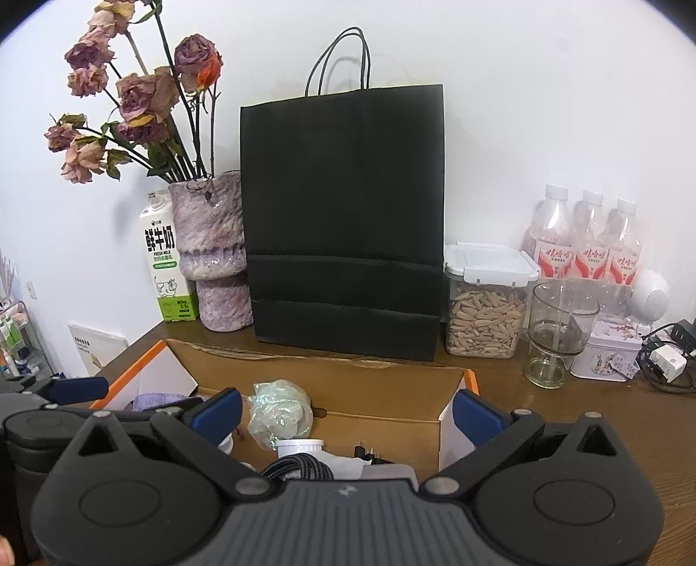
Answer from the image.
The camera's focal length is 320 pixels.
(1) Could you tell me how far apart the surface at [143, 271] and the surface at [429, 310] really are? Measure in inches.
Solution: 25.4
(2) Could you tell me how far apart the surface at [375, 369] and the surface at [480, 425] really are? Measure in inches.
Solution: 7.4
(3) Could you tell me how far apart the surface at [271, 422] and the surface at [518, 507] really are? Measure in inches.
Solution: 9.8
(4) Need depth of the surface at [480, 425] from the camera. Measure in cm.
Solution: 10.4
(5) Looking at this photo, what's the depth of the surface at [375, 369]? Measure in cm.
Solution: 29.0
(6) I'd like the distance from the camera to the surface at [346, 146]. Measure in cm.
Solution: 32.7
